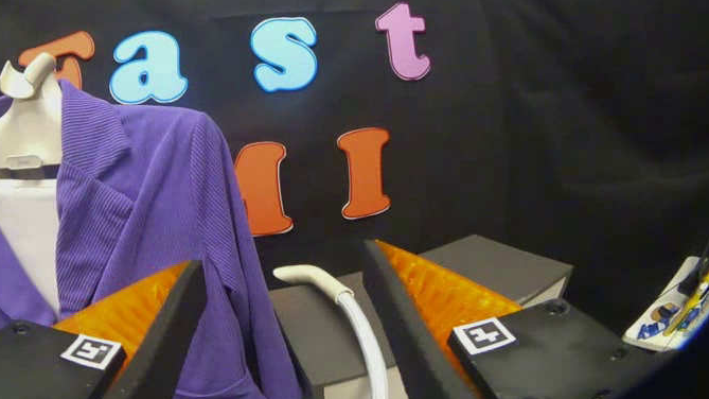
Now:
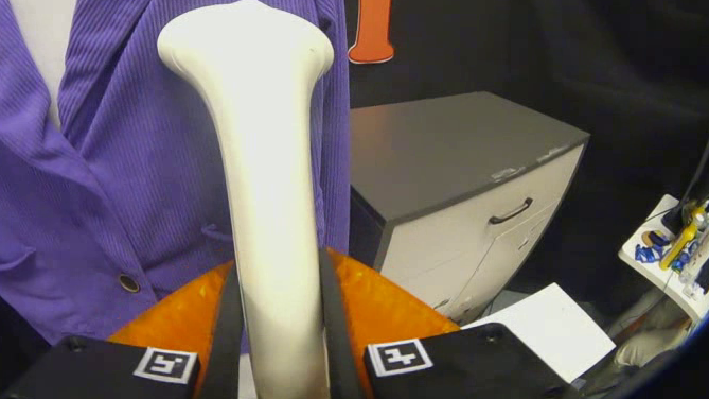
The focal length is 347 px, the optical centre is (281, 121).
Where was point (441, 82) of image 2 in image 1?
[443, 219]
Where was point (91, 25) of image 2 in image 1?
[68, 287]
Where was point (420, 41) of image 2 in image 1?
[416, 187]
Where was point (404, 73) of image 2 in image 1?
[403, 219]
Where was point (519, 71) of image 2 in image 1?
[526, 189]
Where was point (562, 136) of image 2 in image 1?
[535, 286]
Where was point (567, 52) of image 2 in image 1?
[571, 160]
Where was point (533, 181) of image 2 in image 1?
hidden
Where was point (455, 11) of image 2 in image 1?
[450, 147]
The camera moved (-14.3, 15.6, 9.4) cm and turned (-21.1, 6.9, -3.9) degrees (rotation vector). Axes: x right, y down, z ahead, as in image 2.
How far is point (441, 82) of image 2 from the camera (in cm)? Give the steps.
In image 1: (443, 219)
Lens distortion: too large to triangulate
Depth by eye ≈ 110.8 cm
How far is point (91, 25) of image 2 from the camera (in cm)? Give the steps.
In image 1: (68, 287)
Lens distortion: too large to triangulate
Depth by eye ≈ 20.6 cm
